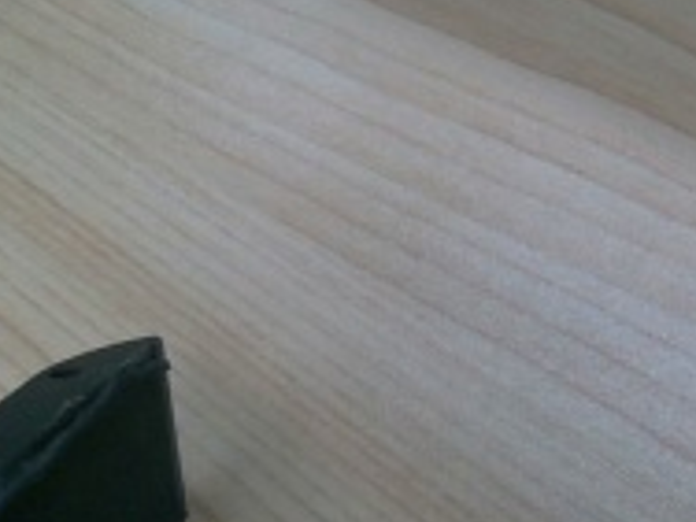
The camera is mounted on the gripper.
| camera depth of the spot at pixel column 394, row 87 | 13 cm |
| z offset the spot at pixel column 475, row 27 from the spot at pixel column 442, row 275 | 2 cm |
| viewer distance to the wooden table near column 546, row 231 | 11 cm |
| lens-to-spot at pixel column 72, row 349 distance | 11 cm |
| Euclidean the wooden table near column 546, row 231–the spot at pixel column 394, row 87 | 4 cm |
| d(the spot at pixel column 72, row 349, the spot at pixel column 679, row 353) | 8 cm |
